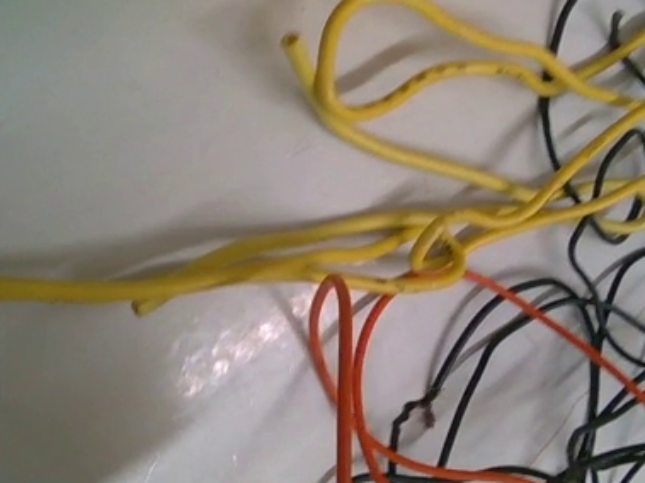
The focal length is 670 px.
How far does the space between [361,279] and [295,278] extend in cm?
1.4

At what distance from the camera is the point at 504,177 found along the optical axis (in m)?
0.146

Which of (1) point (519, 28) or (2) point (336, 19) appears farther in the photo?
(1) point (519, 28)

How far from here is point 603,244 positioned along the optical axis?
167 millimetres

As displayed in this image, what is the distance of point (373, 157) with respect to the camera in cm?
12.7

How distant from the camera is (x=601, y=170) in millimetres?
155

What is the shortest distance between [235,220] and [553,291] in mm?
86

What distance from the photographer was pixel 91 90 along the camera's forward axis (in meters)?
0.099

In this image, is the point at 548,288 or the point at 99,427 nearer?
the point at 99,427

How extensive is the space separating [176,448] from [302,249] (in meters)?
0.041

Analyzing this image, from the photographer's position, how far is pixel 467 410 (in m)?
0.149

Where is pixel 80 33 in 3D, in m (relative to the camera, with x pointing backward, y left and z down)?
(-0.097, 0.034, -0.029)

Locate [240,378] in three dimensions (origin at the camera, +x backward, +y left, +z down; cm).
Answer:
(-11.7, 1.4, 2.4)

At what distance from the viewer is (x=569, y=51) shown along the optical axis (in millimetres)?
153

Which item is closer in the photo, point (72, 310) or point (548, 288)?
point (72, 310)

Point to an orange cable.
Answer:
(341, 402)

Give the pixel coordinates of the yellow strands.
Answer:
(468, 215)

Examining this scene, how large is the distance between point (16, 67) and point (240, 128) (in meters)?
0.034

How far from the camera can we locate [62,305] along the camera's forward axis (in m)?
0.099
